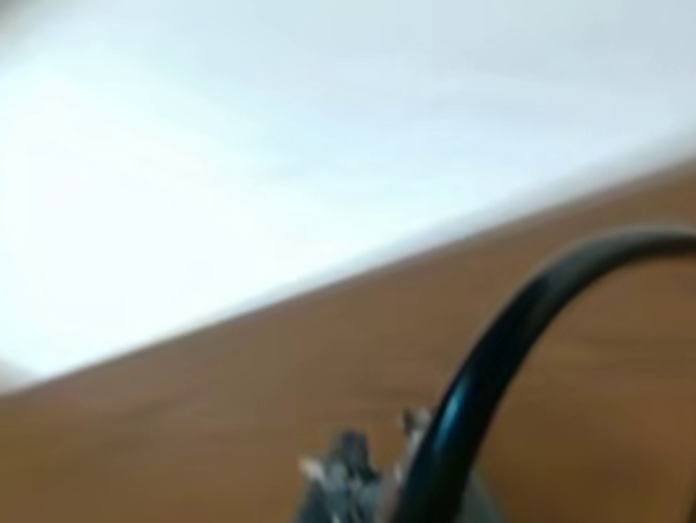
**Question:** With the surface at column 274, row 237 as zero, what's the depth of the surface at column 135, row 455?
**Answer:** 134 mm

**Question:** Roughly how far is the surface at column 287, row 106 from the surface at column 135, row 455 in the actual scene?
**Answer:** 424 mm

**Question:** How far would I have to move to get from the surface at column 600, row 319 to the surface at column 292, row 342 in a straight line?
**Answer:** 297 mm

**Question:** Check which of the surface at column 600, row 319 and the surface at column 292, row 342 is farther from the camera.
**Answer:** The surface at column 292, row 342

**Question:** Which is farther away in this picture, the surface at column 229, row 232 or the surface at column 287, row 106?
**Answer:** The surface at column 229, row 232

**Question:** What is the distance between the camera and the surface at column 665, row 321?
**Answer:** 532 mm

